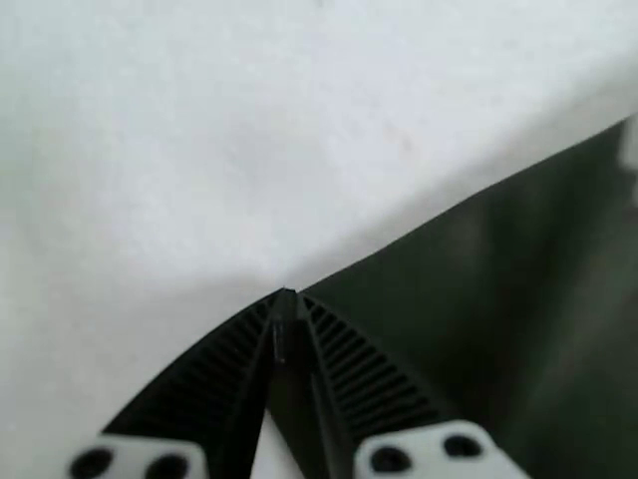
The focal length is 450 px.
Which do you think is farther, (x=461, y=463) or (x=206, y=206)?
(x=206, y=206)

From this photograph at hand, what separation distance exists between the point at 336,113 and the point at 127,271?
0.090m

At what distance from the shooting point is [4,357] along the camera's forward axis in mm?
160

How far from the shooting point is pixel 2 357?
0.160 m

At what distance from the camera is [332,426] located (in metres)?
0.089

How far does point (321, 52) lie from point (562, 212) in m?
0.089

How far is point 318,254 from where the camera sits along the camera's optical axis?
0.491 ft

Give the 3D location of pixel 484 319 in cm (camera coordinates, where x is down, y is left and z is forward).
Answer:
(2.4, -4.8, 13.2)

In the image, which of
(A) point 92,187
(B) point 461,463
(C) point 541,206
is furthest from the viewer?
(A) point 92,187

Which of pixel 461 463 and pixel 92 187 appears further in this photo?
pixel 92 187

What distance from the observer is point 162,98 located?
15.5 centimetres

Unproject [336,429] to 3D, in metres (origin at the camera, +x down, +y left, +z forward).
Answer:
(0.036, -0.003, 0.085)

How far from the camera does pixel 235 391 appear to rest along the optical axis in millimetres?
92

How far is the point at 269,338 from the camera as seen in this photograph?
0.113 m

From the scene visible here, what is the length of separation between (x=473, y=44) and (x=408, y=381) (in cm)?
10.8

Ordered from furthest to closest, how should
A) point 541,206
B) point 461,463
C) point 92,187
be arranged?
point 92,187 > point 541,206 > point 461,463

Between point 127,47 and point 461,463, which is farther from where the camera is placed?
point 127,47

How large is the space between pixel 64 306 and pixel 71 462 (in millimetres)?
100

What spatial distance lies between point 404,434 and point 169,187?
113 mm

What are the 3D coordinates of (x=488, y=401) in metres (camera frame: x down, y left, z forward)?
(0.047, -0.049, 0.131)

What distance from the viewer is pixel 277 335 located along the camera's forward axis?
0.117 m

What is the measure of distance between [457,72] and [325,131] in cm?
4.6

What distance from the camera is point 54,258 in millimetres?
158
